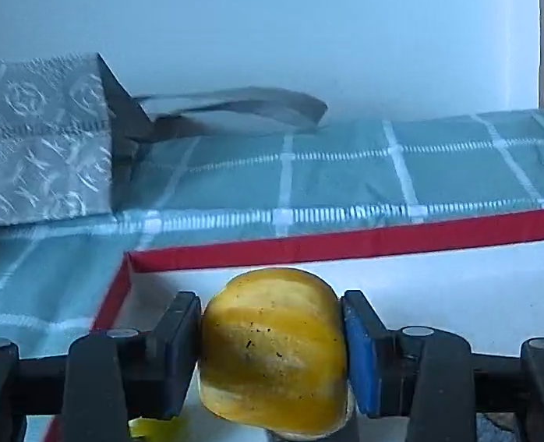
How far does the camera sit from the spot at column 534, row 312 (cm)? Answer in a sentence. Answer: Looking through the camera, the spot at column 534, row 312 is about 27.2 cm away.
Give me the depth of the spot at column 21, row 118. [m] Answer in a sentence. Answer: The distance from the camera to the spot at column 21, row 118 is 0.396 m.
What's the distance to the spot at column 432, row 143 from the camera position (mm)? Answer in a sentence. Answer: Seen from the camera, the spot at column 432, row 143 lies at a depth of 475 mm.
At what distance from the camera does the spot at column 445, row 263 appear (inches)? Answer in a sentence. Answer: The range from the camera to the spot at column 445, row 263 is 12.0 in.
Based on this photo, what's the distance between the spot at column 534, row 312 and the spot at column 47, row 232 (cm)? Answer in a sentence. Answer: From the spot at column 534, row 312 to the spot at column 47, row 232 it is 32.2 cm.
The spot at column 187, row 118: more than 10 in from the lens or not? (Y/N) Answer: Y.
